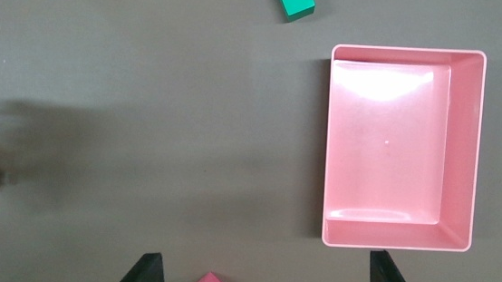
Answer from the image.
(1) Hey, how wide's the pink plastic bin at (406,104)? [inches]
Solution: Somewhere near 10 in.
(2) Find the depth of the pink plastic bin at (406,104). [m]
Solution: I'd say 0.64 m.
